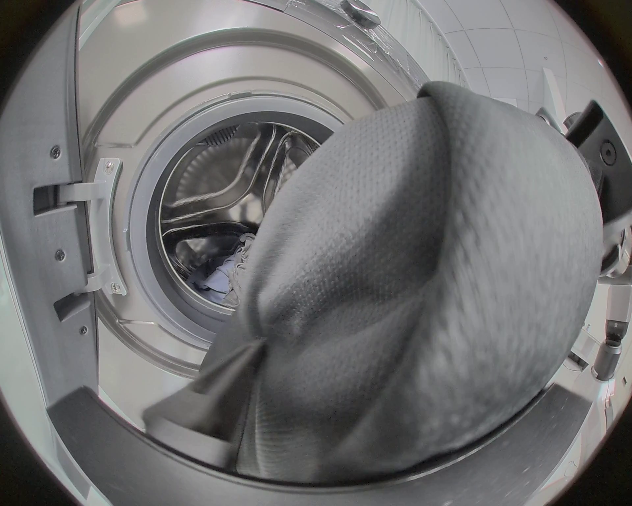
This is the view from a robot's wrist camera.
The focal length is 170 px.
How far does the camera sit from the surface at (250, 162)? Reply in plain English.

0.371 meters.

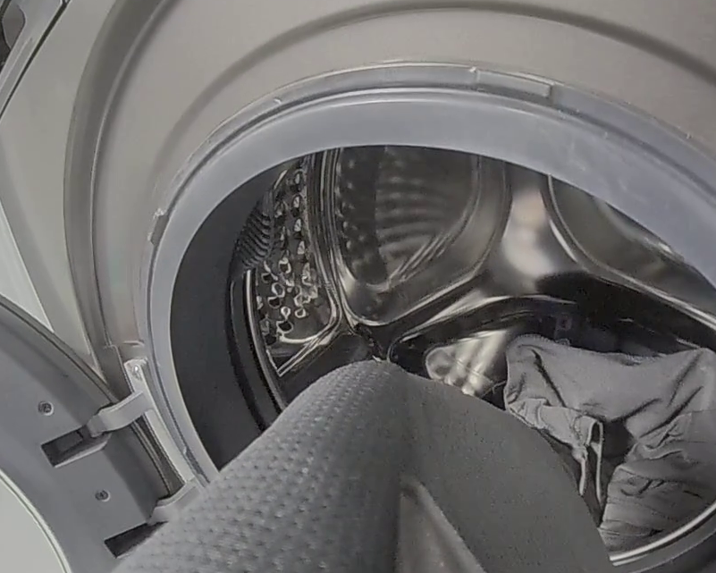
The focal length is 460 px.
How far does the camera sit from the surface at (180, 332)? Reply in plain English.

0.235 meters.

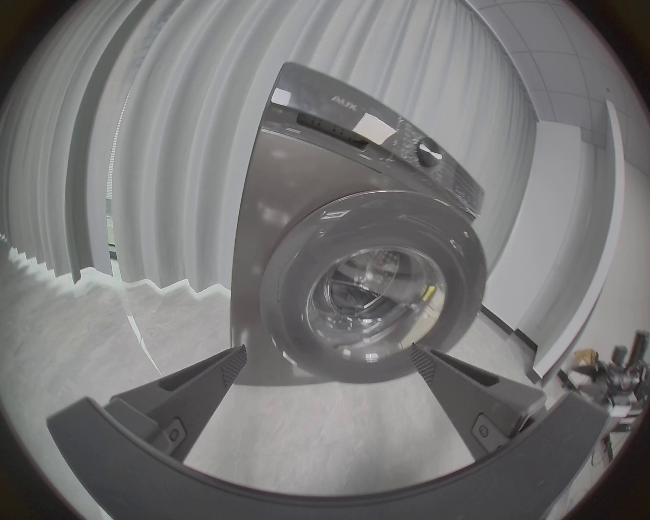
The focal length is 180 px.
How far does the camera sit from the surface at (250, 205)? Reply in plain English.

0.262 meters.

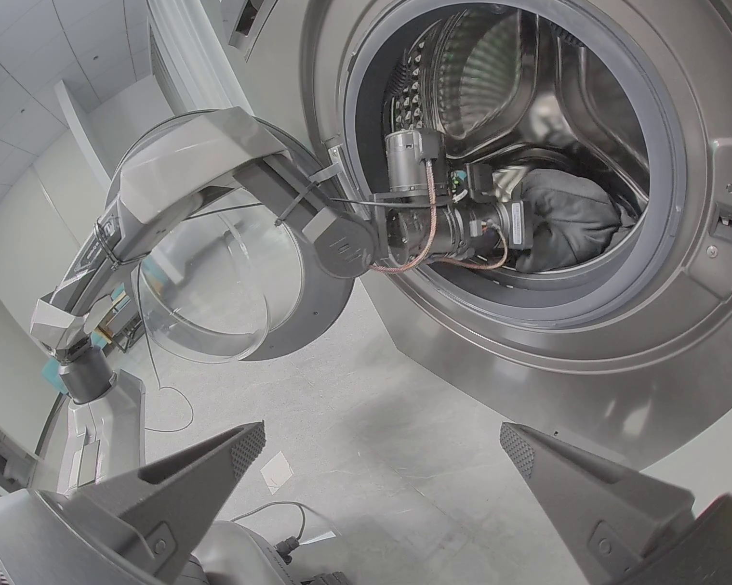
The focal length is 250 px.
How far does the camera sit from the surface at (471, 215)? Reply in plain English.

0.237 meters.

